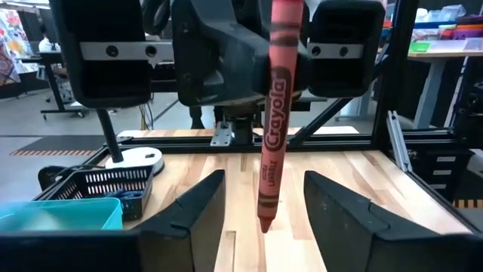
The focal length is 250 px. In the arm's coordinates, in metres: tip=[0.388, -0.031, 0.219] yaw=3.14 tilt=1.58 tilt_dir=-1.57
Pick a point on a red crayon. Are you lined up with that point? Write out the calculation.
Red crayon: pixel (273, 113)
Going straight down, the gripper lands at: (266, 180)
Offset right in the picture ≈ 0.000 m
Offset up in the picture ≈ -0.021 m, ignoring height (the point only appears above the landing spot because of the viewpoint)
Picture right, in the arm's axes = (cos(yaw), sin(yaw)) = (cos(3.14), sin(3.14)) = (-1.000, 0.002)
Picture up, in the arm's axes = (-sin(yaw), cos(yaw)) = (-0.002, -1.000)
Move = offset right × picture right + offset up × picture up = 0.000 × (-1.000, 0.002) + (-0.021) × (-0.002, -1.000) = (0.000, 0.021) m
New position = tip + move = (0.388, -0.031) + (0.000, 0.021) = (0.388, -0.010) m
Distance to move = √(0.000² + 0.021²) = 0.021 m
Lined up (within 0.02 m)? 0.021 ≥ 0.02, so no
